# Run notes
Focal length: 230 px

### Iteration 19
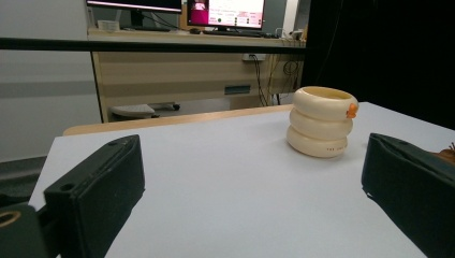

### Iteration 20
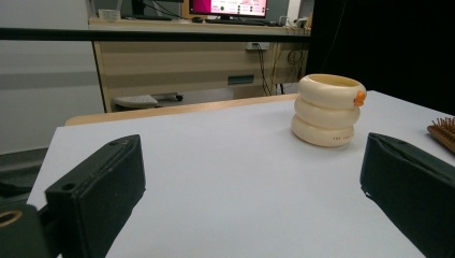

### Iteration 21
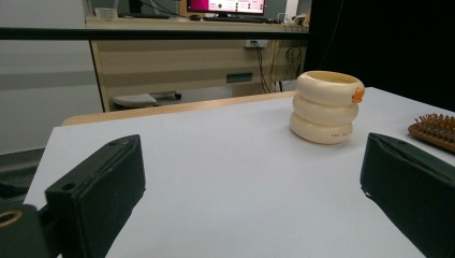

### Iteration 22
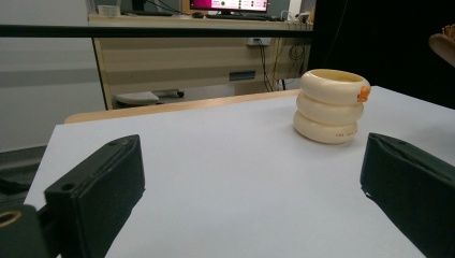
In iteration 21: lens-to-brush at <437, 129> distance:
0.380 meters
